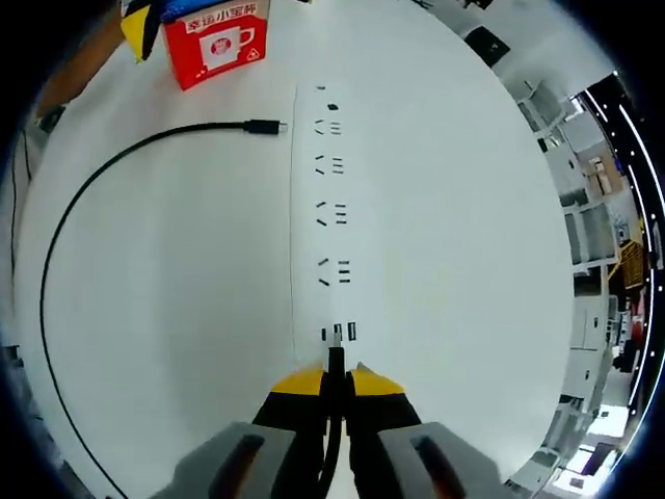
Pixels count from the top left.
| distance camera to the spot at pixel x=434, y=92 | 225 mm |
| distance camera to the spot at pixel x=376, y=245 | 164 mm |
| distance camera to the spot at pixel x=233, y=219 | 142 mm |
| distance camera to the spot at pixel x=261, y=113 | 159 mm |
